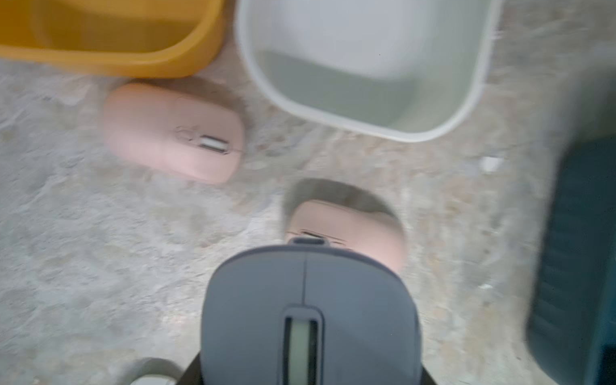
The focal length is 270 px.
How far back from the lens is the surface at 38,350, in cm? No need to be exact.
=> 22 cm
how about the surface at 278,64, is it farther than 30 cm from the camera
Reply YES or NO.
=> NO
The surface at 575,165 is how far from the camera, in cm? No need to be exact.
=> 25 cm
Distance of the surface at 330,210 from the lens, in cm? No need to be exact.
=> 22 cm
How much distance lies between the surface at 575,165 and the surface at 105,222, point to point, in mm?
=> 415 mm
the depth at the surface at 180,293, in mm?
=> 229 mm
